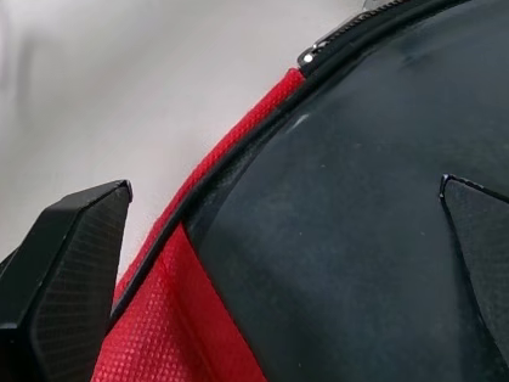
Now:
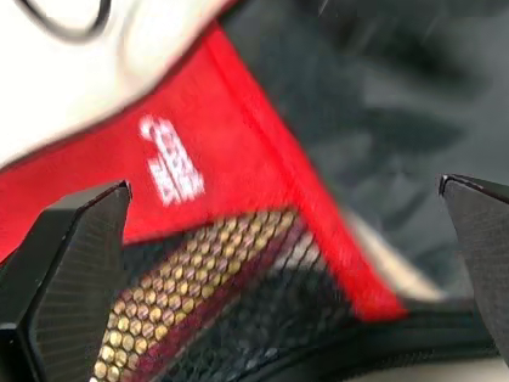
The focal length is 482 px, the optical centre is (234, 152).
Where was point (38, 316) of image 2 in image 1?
on the gripper
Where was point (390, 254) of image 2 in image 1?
out of view
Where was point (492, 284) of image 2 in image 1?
on the gripper
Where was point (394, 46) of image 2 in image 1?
out of view
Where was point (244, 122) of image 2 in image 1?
out of view
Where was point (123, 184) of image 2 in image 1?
on the gripper
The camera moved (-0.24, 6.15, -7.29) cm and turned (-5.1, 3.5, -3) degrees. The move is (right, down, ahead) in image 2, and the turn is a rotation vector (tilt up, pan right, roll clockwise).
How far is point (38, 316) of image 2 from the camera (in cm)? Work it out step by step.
In image 1: it moves with the camera, so can't triangulate
Depth by eye ≈ 6.1 cm
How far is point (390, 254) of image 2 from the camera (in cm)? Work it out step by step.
In image 1: out of view, so can't triangulate
Depth by eye ≈ 15.3 cm
